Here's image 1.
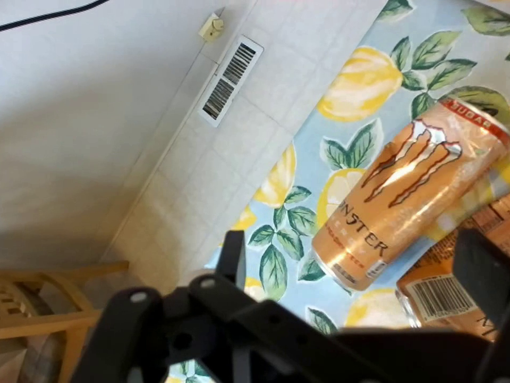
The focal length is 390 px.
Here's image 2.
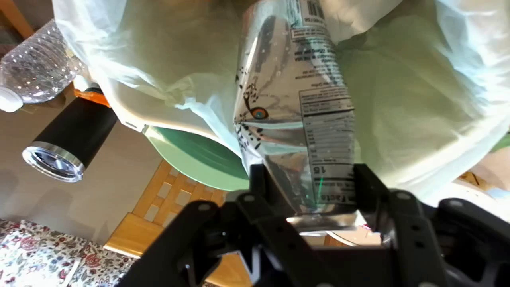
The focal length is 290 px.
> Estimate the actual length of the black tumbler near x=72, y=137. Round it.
Approximately 15 centimeters
